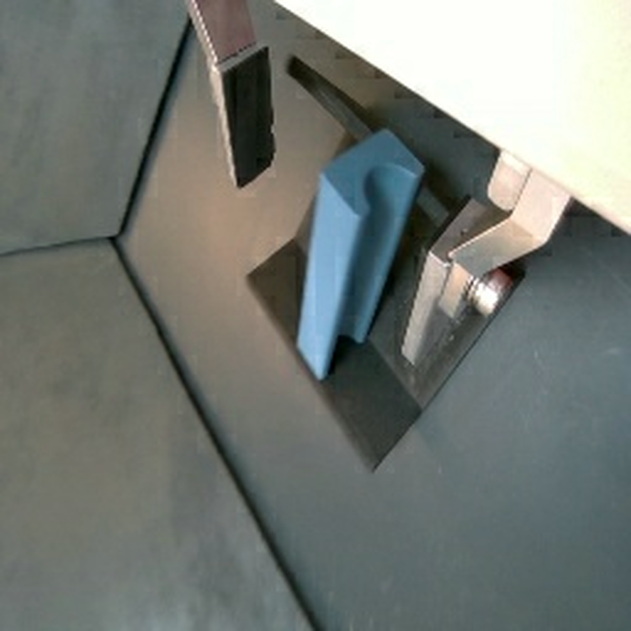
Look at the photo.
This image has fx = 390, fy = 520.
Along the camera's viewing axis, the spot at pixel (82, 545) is 0.295 m out.
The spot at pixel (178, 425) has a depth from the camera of 0.326 m.
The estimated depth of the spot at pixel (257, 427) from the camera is 0.304 m.
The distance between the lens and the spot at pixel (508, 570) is 0.207 m.
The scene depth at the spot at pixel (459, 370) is 0.215 m.
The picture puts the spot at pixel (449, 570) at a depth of 0.225 m.
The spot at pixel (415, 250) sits 0.217 m from the camera.
